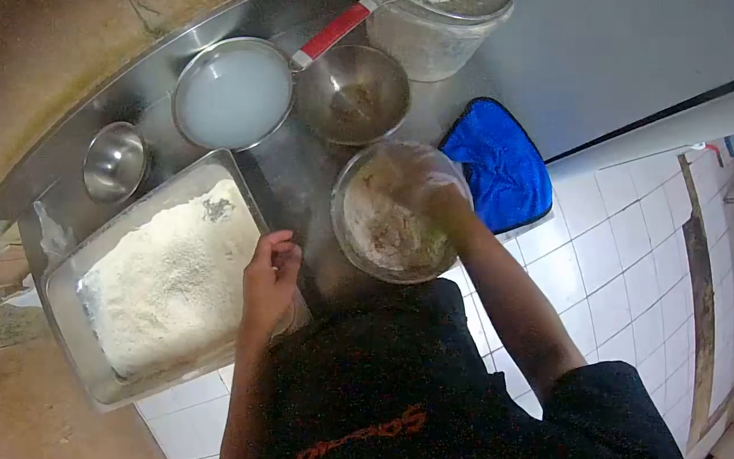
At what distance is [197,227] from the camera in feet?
2.047

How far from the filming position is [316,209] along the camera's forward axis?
64.3cm

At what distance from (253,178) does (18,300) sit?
1.105 meters

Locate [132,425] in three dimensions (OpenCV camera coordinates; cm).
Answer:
(-112.6, 94.3, 124.1)

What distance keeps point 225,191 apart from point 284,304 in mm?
296

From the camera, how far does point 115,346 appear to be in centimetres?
61.5

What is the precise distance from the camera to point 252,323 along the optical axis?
1.418ft

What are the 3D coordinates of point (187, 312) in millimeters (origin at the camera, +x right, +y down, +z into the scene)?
(-334, 151, 586)

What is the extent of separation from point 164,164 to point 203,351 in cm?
40.3

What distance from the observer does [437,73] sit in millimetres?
596

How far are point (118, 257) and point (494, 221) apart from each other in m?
0.767

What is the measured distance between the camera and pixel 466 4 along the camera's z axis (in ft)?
1.557

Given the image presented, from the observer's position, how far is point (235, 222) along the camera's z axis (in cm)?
63.0

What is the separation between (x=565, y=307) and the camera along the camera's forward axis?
5.083 ft

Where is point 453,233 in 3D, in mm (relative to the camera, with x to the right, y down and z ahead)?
(115, 4, 459)

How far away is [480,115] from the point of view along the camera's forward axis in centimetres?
64.9

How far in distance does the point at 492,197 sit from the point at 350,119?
0.307 meters

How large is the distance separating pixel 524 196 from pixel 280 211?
0.474m
